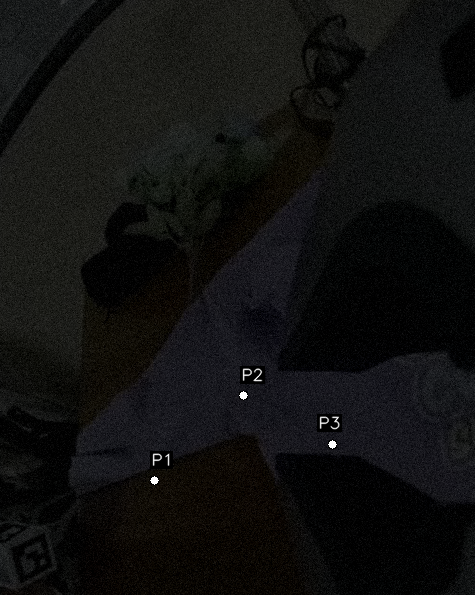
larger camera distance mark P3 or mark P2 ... mark P2
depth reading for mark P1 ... 23.4 cm
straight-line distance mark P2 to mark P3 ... 7.8 cm
